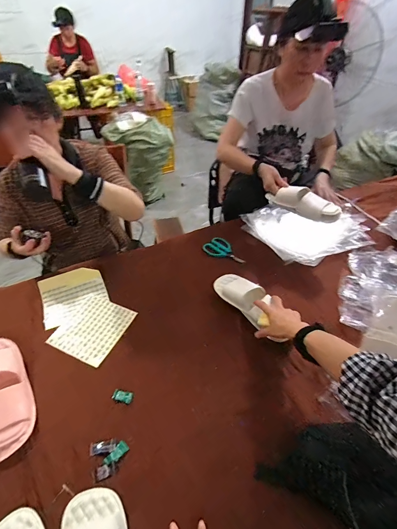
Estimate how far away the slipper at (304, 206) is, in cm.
90.3
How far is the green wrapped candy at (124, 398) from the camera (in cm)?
60.6
